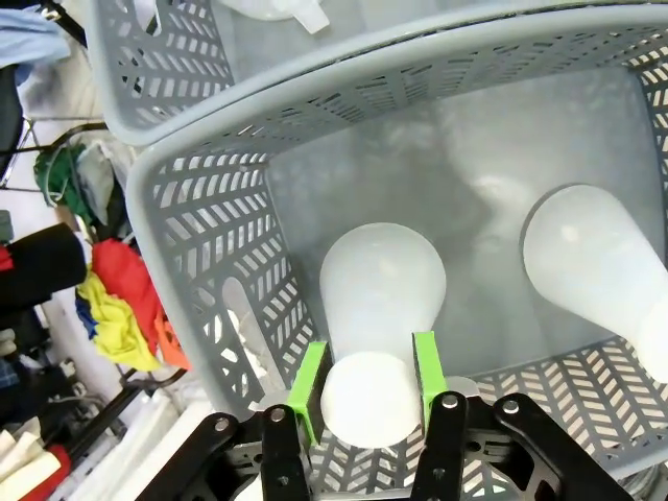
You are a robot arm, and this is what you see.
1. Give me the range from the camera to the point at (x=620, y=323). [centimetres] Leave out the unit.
13.1
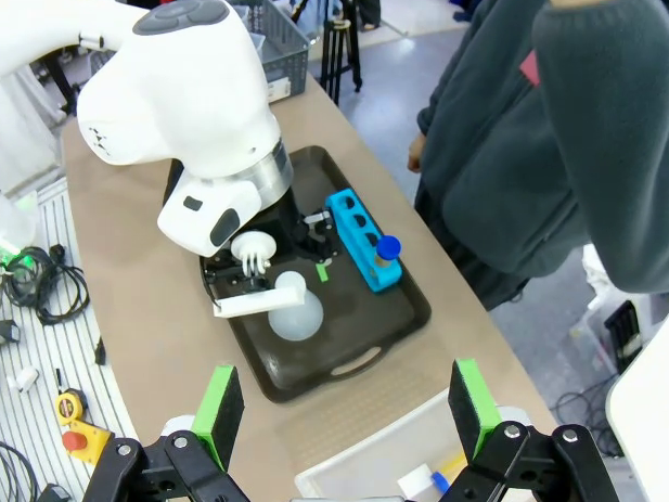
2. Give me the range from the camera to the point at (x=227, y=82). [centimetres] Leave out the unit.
24.8
